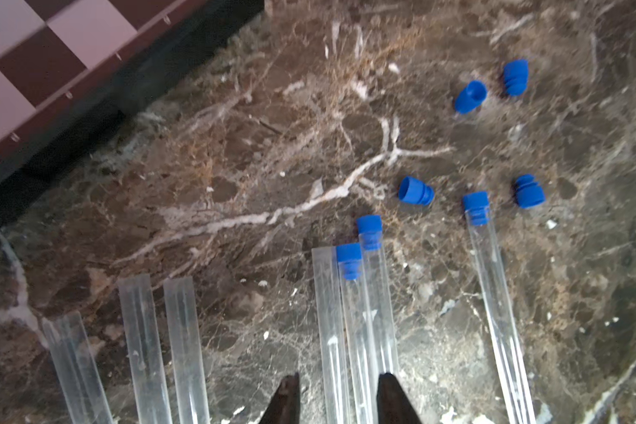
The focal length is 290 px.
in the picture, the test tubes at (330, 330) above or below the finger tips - Above.
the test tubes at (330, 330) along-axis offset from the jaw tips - 7.0 centimeters.
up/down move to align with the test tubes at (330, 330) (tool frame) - Down 4.9 centimeters.
